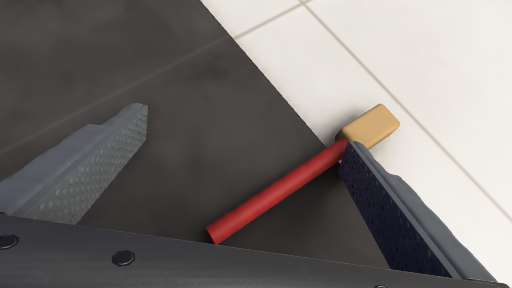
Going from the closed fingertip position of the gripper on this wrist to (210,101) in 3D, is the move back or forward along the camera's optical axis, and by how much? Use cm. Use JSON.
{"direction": "forward", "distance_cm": 2.0}

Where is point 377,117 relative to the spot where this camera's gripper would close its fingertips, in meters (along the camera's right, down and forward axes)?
(0.091, -0.016, 0.017)

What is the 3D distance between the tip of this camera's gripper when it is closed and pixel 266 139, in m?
0.020

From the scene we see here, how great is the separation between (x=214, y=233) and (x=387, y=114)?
5.69 inches

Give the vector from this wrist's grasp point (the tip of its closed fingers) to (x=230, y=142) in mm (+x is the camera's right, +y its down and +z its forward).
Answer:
(-12, 1, 10)

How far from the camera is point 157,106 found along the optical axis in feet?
0.724

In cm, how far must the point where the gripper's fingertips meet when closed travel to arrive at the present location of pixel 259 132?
1.9

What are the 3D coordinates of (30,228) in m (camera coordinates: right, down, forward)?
(-0.050, 0.019, 0.071)

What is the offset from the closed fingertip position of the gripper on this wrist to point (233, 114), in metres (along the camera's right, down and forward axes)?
(-0.010, -0.018, 0.018)

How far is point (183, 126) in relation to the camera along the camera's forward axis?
218 millimetres

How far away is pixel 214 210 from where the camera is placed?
0.655 feet

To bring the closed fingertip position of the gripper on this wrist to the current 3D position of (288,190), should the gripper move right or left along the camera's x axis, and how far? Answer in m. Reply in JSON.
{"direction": "right", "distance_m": 0.026}

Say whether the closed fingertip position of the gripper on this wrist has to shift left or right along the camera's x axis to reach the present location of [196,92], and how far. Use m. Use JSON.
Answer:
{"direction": "left", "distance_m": 0.037}

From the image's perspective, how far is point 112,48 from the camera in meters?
0.233

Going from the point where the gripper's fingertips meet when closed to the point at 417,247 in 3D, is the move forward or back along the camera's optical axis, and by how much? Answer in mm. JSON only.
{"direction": "back", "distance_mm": 90}

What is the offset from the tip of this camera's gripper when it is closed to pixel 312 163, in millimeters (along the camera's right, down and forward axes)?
(42, 15, 0)

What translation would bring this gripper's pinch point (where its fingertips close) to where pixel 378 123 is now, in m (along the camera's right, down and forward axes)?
(0.091, -0.012, 0.015)

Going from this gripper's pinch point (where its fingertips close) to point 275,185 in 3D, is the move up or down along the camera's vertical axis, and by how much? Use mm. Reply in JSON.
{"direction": "down", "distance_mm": 28}
